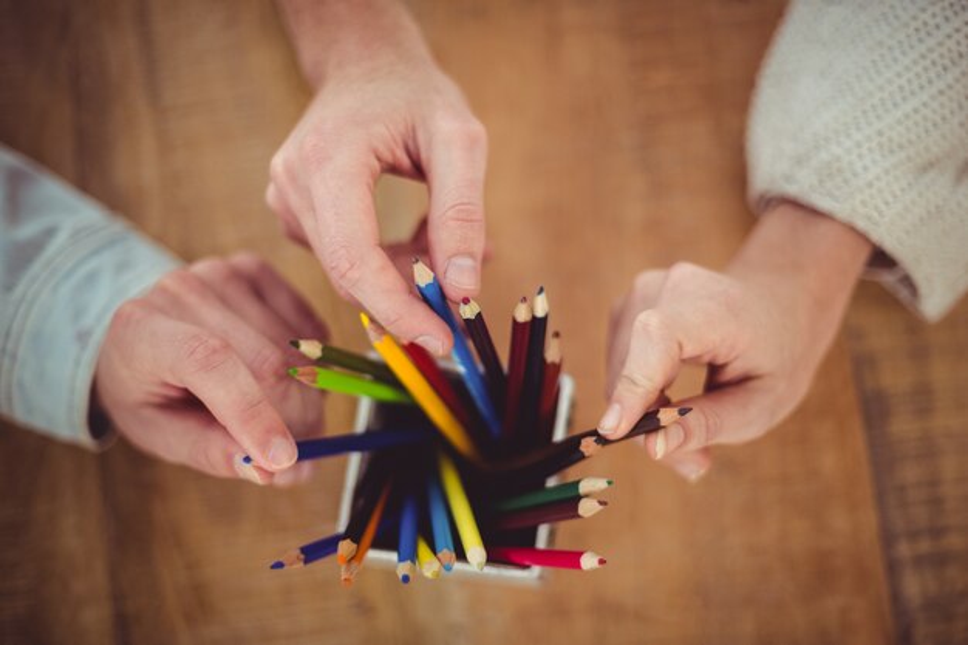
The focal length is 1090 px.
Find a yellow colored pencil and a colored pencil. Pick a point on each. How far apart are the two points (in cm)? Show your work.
Yellow colored pencil: pixel (419, 389), depth ≈ 39.0 cm
Colored pencil: pixel (580, 447), depth ≈ 37.3 cm
Gap across the image ≈ 5.9 cm
Depth gap = 39.0 − 37.3 = 1.7 cm
Distance = √(gap across the image² + depth gap²) = √(5.9² + 1.7²) = 6.1 cm
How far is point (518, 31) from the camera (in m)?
0.539
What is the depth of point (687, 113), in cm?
52.9
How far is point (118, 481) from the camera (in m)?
0.512
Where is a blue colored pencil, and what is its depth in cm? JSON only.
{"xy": [356, 443], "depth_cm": 40.6}
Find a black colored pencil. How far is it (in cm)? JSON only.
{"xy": [534, 373], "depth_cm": 39.8}
